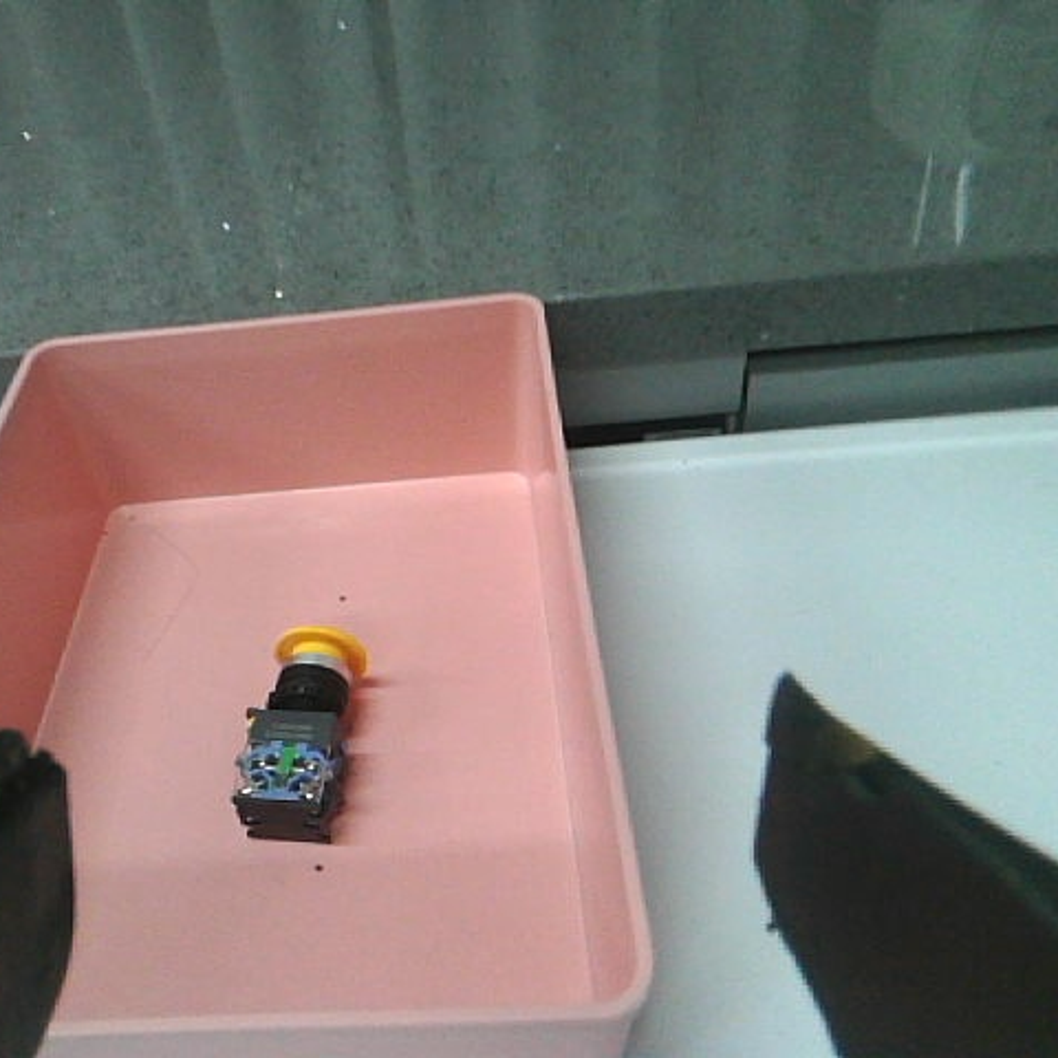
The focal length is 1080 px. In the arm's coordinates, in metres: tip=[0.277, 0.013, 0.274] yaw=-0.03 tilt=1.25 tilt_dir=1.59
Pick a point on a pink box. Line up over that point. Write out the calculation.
Pink box: at (181, 494)
Going straight down, the gripper lands: below the picture
Gap right in the picture ~ -0.143 m
Gap up in the picture ~ 0.359 m
Picture right, in the arm's axes = (cos(yaw), sin(yaw)) = (cos(-0.03), sin(-0.03)) = (1.000, -0.030)
Picture up, in the arm's axes = (-sin(yaw), cos(yaw)) = (0.030, 1.000)
Move = gap right * picture right + gap up * picture up = -0.143 * (1.000, -0.030) + 0.359 * (0.030, 1.000) = (-0.132, 0.363) m
Goal = tip + move = (0.277, 0.013) + (-0.132, 0.363) = (0.145, 0.376) m
Distance to move = sqrt((-0.132)**2 + 0.363**2) = 0.386 m
Lined up before the move (within 0.02 m)? 0.386 >= 0.02, so no
